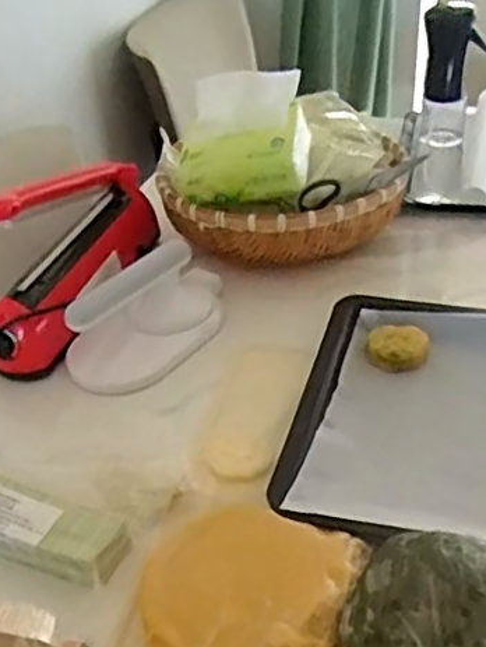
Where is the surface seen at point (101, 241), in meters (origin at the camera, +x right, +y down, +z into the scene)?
(-0.164, -0.094, 0.918)

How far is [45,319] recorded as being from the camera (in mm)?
815

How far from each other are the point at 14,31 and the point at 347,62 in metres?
0.748

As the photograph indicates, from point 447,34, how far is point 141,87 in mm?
773

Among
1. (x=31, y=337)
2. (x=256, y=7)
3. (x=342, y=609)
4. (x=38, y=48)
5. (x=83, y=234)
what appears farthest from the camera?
(x=256, y=7)

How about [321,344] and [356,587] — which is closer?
[356,587]

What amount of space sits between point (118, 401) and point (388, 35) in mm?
1385

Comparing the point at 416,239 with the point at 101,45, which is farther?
the point at 101,45

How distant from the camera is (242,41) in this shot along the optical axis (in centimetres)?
168.7

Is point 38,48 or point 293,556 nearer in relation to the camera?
point 293,556

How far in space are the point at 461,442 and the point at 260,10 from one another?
171.7 centimetres

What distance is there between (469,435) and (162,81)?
0.982 m

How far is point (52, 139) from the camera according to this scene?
110.9 cm

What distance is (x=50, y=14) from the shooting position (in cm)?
171.1

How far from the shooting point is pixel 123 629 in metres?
0.569

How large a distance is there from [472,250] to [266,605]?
0.574 meters

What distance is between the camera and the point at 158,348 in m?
0.860

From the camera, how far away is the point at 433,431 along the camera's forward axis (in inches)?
28.28

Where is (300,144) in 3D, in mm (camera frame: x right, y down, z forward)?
(63, -193, 877)

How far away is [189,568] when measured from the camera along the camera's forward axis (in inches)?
22.76

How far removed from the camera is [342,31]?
1853mm

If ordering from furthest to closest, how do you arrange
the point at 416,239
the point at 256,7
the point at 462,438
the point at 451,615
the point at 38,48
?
the point at 256,7
the point at 38,48
the point at 416,239
the point at 462,438
the point at 451,615

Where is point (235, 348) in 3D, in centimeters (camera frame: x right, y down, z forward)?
(-0.8, 2.7, 83.1)
